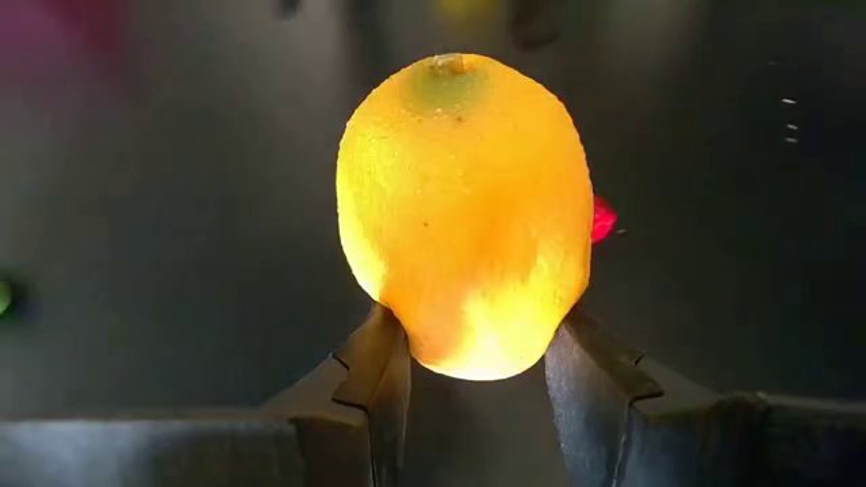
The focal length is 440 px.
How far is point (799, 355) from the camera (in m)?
0.238
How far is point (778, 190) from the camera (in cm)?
27.4
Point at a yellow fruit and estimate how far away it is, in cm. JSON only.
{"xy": [464, 188], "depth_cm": 8.1}
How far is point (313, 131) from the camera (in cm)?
27.1
